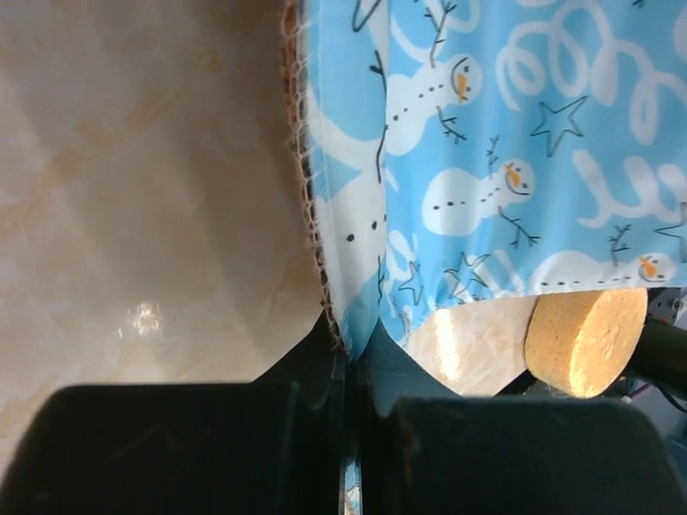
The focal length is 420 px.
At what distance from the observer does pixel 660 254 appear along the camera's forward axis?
0.614 feet

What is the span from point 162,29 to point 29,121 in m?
0.05

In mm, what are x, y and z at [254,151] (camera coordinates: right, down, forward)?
(-37, -42, 167)

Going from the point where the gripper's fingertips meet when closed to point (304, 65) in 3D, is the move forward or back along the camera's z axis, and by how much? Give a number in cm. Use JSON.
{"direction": "back", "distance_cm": 7.0}

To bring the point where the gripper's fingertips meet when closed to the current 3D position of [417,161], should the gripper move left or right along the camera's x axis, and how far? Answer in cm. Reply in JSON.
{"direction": "right", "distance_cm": 3.0}

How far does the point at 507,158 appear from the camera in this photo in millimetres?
197

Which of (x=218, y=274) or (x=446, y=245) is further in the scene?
(x=446, y=245)

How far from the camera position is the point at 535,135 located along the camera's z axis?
190 mm

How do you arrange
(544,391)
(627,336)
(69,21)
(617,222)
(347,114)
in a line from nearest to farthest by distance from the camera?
(347,114) < (69,21) < (617,222) < (627,336) < (544,391)

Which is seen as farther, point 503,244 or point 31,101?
point 503,244

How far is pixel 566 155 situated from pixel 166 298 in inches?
7.18

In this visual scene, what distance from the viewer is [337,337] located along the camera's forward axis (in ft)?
0.34

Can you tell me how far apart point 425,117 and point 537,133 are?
0.05 metres

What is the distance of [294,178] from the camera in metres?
0.18

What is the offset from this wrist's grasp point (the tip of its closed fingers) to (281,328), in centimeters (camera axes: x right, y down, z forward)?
(-3.3, 1.4, 4.9)

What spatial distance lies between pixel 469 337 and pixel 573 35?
185 millimetres

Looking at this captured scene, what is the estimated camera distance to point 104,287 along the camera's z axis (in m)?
0.15

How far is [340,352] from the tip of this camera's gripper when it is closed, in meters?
0.05

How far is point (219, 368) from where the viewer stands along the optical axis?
186 millimetres

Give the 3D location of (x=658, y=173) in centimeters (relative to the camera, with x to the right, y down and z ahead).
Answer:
(13.2, -3.6, 17.7)

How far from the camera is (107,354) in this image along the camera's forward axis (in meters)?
0.16

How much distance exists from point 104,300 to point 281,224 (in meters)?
0.07

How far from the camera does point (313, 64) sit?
0.08m

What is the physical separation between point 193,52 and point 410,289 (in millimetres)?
137

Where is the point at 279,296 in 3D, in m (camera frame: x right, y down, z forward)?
(-0.032, 0.018, 0.192)

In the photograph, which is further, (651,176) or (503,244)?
(503,244)

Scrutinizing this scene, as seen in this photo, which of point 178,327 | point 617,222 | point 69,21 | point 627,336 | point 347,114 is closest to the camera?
point 347,114
